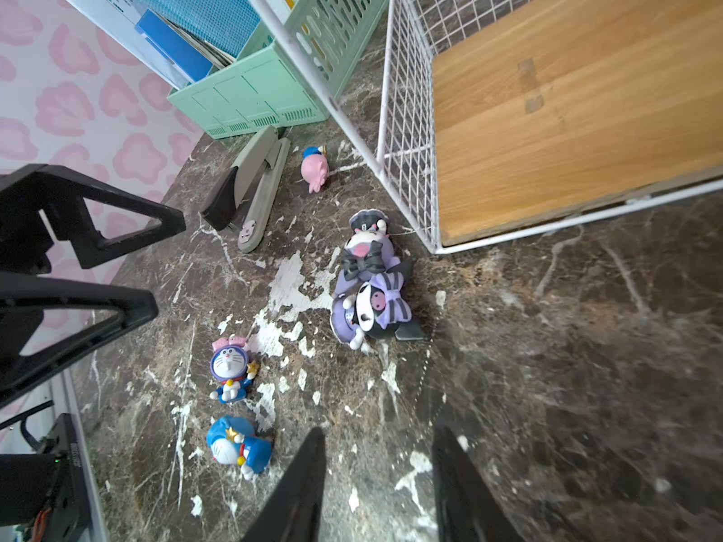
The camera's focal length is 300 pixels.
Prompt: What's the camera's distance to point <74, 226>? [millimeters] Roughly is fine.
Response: 217 mm

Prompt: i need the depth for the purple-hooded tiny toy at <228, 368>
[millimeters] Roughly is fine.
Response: 253 mm

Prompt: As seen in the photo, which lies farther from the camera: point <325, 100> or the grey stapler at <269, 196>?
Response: the grey stapler at <269, 196>

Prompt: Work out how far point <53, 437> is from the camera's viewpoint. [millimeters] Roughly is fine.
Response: 425 mm

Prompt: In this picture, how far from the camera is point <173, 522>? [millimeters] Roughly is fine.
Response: 253 mm

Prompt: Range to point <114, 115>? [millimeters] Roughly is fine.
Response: 580 mm

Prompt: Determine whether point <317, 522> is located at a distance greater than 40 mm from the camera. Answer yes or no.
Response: yes

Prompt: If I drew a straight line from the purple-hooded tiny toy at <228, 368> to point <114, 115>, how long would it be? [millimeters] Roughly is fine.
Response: 584 mm

